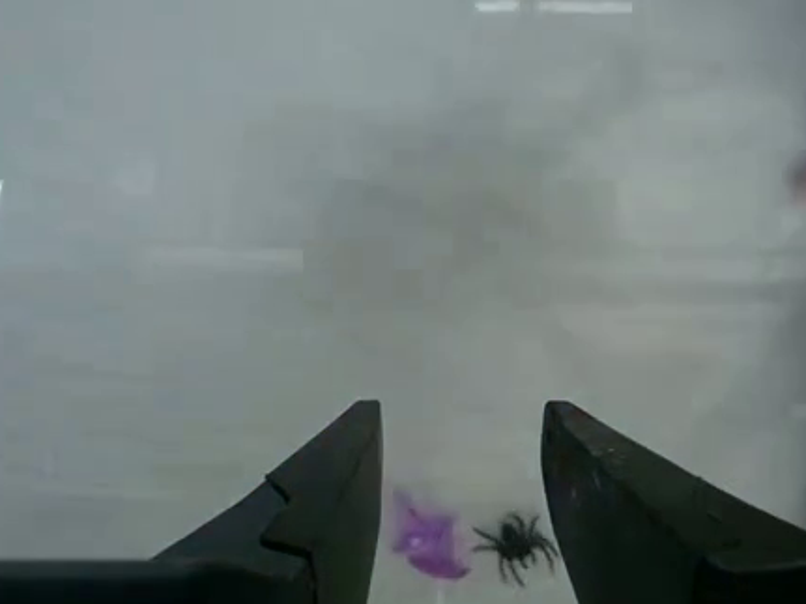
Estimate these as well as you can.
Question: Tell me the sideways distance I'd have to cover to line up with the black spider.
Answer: 30 millimetres right.

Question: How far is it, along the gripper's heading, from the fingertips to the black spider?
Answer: 103 millimetres.

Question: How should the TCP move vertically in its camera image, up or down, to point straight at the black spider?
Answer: Down.

